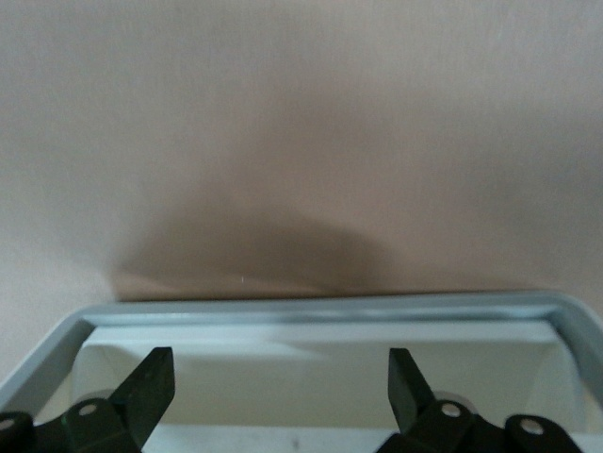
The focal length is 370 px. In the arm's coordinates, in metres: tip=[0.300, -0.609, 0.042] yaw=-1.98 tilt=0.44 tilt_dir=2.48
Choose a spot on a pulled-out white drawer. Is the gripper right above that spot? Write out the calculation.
Pulled-out white drawer: at (319, 310)
Spot straight below the gripper: (281, 368)
Gap right in the image ≈ 0.014 m
Gap up in the image ≈ 0.002 m
Image right, in the arm's axes = (cos(yaw), sin(yaw)) = (cos(-1.98), sin(-1.98)) = (-0.398, -0.917)
Image up, in the arm's axes = (-sin(yaw), cos(yaw)) = (0.917, -0.398)
Move = gap right × image right + gap up × image up = 0.014 × (-0.398, -0.917) + 0.002 × (0.917, -0.398) = (-0.004, -0.014) m
Goal = tip + move = (0.300, -0.609) + (-0.004, -0.014) = (0.296, -0.623) m
Length of the move = √((-0.004)² + (-0.014)²) = 0.015 m
Lined up (within 0.02 m)? 0.015 < 0.02, so yes
